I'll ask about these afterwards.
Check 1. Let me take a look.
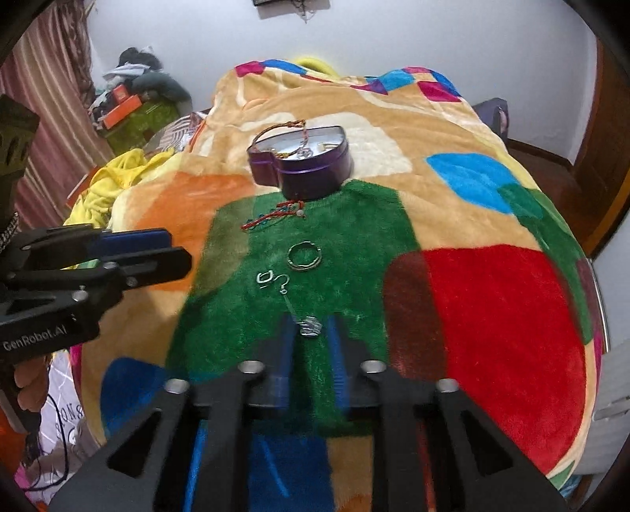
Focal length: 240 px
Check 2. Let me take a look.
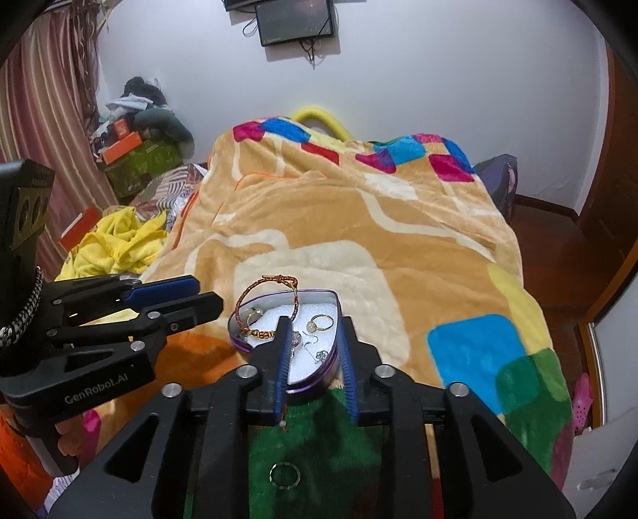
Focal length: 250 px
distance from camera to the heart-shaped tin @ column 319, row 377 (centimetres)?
16.1 centimeters.

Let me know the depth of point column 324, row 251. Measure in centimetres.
29.0 centimeters.

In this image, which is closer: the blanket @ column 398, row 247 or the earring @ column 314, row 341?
The earring.

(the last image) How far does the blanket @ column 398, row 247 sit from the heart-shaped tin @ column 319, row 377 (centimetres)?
18.3 centimeters.

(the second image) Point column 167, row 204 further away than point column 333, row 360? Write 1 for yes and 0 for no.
1

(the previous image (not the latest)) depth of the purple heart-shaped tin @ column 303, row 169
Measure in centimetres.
17.3 centimeters.

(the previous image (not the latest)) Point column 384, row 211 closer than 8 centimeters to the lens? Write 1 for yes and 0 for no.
0

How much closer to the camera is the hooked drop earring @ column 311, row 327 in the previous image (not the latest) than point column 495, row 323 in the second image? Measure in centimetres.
6.8 centimeters.

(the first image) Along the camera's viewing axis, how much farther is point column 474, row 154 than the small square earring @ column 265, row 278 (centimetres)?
5.5 centimeters.

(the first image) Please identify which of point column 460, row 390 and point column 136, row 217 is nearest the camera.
Point column 460, row 390.

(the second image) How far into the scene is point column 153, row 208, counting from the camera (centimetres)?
89.1 centimeters.

